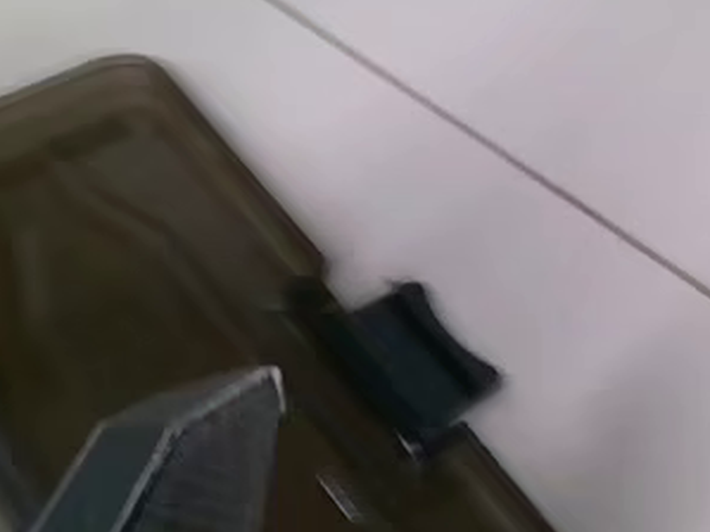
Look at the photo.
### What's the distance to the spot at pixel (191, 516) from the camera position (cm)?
7.6 centimeters.

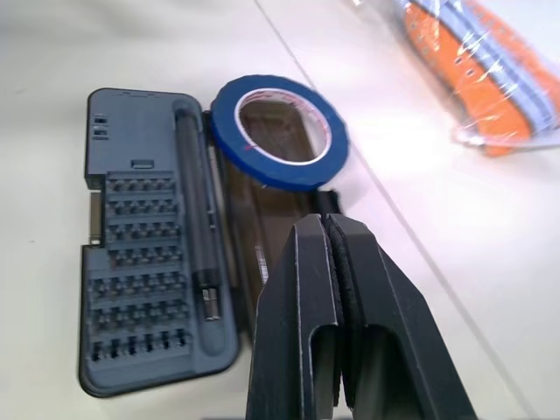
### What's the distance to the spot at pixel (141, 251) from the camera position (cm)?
19.9 centimeters.

